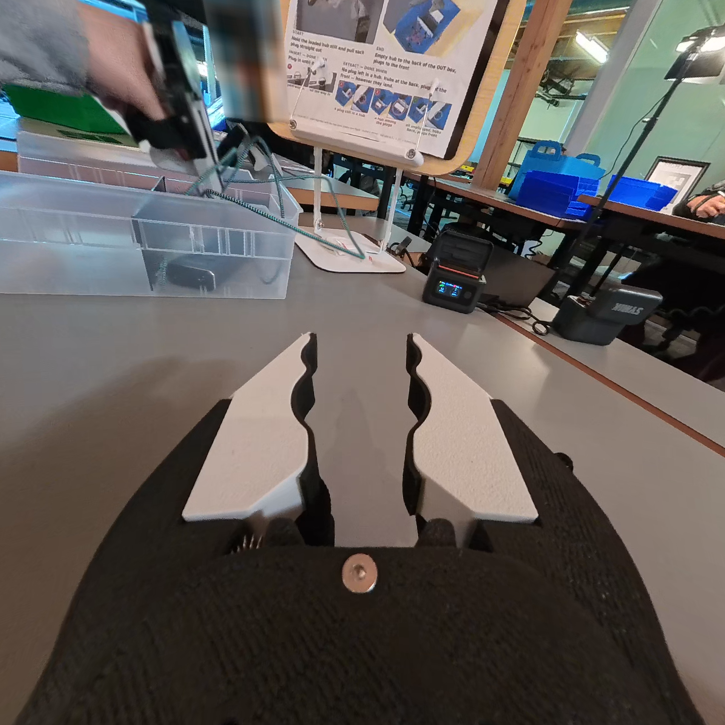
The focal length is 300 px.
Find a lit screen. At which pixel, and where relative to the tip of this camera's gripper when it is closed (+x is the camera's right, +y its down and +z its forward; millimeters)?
(455, 290), offset (127, -85, 264)

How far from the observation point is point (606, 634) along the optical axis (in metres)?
0.046

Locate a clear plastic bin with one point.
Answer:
(219,251)

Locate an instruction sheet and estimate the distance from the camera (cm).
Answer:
[376, 67], 42.3 cm

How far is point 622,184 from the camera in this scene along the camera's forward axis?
56.83 inches

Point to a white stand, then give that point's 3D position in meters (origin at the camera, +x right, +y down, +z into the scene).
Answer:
(353, 263), at (-0.015, -0.164, 0.502)

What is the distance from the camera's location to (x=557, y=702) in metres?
0.038

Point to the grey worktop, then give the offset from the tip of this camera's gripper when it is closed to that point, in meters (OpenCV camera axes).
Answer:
(118, 353), offset (-0.191, 0.006, 0.085)

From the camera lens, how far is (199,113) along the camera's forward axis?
0.991ft

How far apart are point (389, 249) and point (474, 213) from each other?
1.599 meters

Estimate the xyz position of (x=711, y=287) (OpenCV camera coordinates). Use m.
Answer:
(1.351, -0.292, 1.178)

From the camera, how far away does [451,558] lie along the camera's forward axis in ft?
0.170

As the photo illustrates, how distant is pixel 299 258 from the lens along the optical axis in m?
0.484

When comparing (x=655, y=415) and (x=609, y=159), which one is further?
(x=609, y=159)

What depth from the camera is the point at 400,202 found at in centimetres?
428.4

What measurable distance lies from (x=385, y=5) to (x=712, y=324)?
1590 millimetres

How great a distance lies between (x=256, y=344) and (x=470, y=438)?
0.240 metres

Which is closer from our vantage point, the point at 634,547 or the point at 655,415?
the point at 634,547

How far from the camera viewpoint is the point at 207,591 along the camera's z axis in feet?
0.158

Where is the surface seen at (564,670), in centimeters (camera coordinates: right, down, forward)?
(2.7, 4.1, 4.1)

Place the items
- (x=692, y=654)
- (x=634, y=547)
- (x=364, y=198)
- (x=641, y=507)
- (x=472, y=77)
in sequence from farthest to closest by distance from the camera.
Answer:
(x=364, y=198)
(x=472, y=77)
(x=641, y=507)
(x=634, y=547)
(x=692, y=654)

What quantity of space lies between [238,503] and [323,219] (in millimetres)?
749
